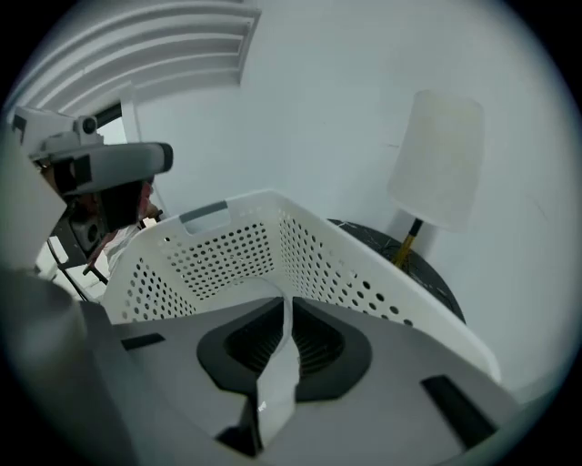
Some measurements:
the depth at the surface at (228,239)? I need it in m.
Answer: roughly 0.240 meters
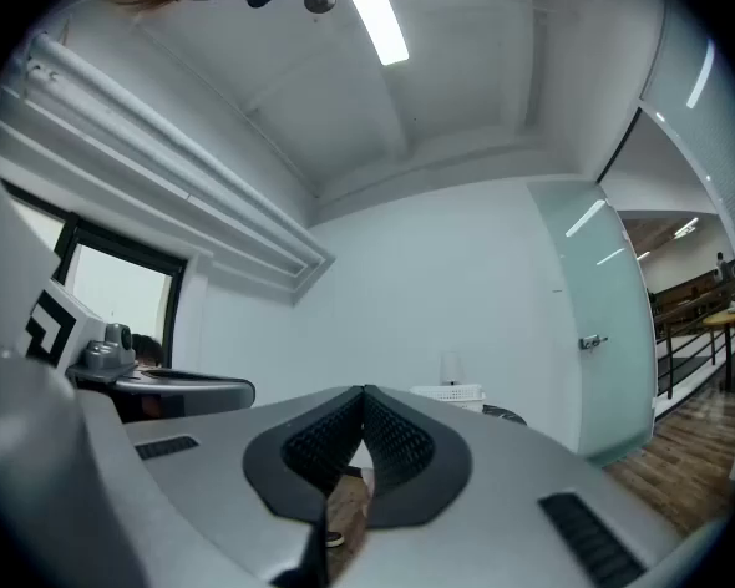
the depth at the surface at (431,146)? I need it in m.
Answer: roughly 1.909 meters
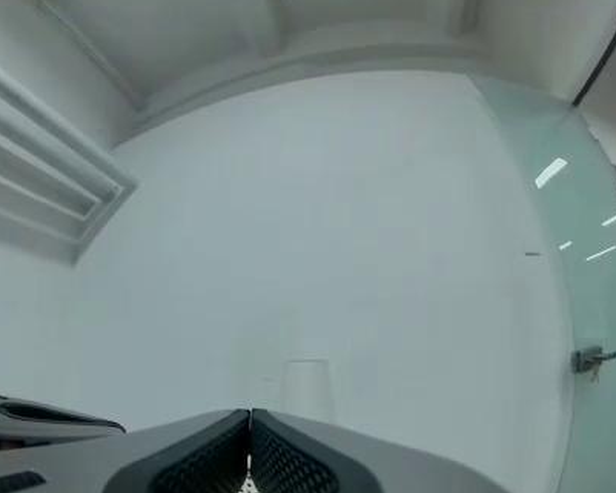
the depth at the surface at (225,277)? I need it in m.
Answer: roughly 0.859 meters
